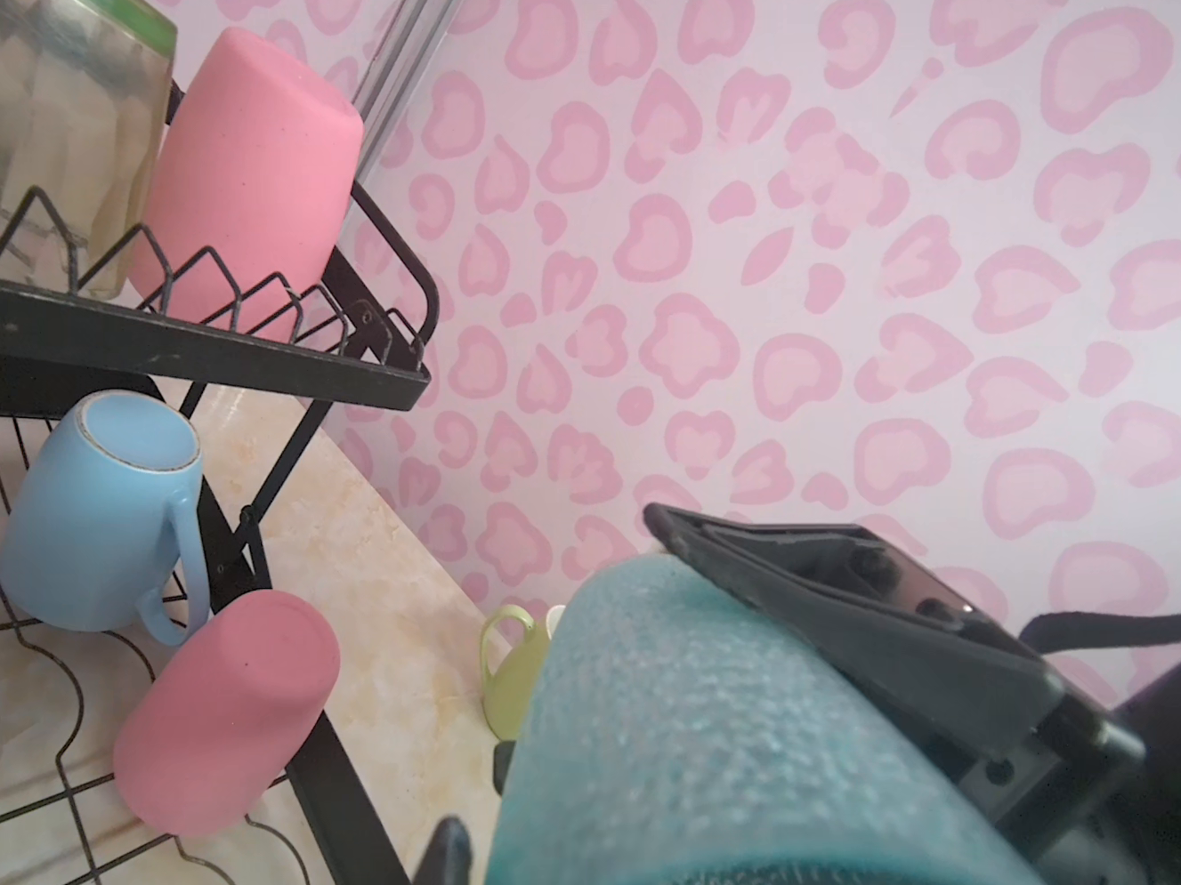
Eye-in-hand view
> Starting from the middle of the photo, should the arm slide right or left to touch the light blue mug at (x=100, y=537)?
left
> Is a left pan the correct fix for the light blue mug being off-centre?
yes
